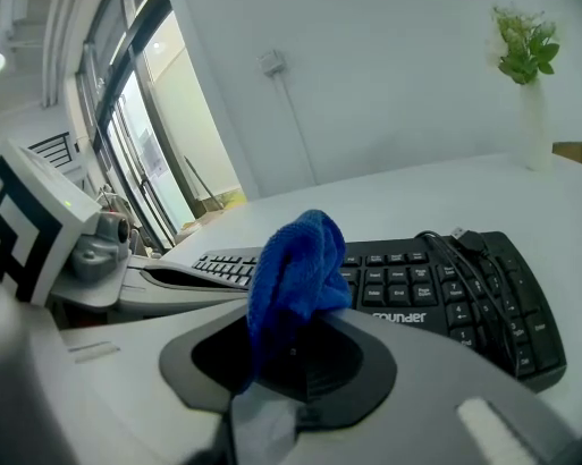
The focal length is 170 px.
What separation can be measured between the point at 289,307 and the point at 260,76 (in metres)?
0.794

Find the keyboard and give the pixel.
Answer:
[460,287]

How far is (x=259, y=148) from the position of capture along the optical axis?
2.268ft

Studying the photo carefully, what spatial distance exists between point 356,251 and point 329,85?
611mm

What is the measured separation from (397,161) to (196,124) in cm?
136.5

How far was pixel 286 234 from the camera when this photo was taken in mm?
77

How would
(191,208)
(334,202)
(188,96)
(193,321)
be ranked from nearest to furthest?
1. (193,321)
2. (334,202)
3. (188,96)
4. (191,208)

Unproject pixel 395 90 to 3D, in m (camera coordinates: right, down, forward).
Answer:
(0.354, -0.457, 0.406)

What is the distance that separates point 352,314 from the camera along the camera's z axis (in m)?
0.080

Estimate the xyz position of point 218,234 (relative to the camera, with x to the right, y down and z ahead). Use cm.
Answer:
(-21.4, 0.7, 48.1)

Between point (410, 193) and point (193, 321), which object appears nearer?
point (193, 321)

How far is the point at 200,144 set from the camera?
1.157m

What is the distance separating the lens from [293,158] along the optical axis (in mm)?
671

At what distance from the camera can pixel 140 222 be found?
224.6 centimetres

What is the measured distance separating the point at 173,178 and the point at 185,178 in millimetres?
208

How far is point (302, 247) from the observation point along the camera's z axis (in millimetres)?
77

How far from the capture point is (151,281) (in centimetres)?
8.9

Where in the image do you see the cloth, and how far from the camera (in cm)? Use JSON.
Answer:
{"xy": [295, 263], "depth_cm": 7.7}

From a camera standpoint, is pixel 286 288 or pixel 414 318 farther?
pixel 414 318
